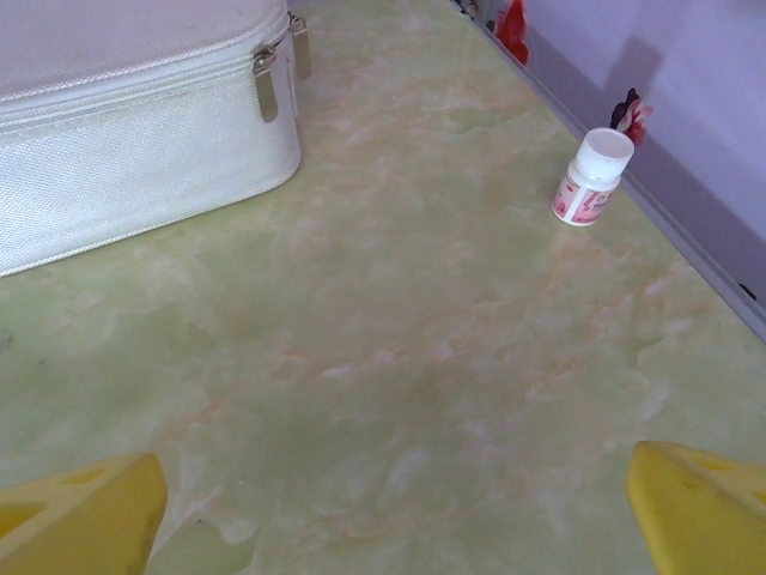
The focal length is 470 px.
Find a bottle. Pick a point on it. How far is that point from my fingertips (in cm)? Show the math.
Where the fingertips would meet: pixel (395, 471), depth: about 9.3 cm
Bottle: pixel (594, 173), depth: about 24.7 cm
Forward = object depth - fingertip depth = 24.7 - 9.3 = 15.4 cm
Right of the fingertips: about 10.9 cm
Down from the fingertips: about -9.8 cm
Distance = sqrt(forward^2 + right^2 + down^2) = sqrt(15.4^2 + 10.9^2 + (-9.8)^2) = 21.3 cm
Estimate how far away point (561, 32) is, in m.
0.405
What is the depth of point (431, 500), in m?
0.192
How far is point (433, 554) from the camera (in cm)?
18.1
